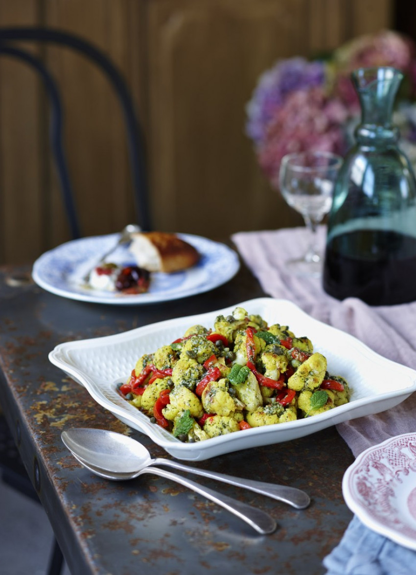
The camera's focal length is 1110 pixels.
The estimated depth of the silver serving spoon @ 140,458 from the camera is 0.907 metres.
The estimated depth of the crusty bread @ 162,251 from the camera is 1.336 metres.
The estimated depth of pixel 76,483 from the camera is 0.897 metres.
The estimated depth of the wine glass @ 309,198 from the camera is 1.351 metres.
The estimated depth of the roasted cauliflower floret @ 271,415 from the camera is 0.925 metres.
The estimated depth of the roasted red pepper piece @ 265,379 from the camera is 0.950 metres.
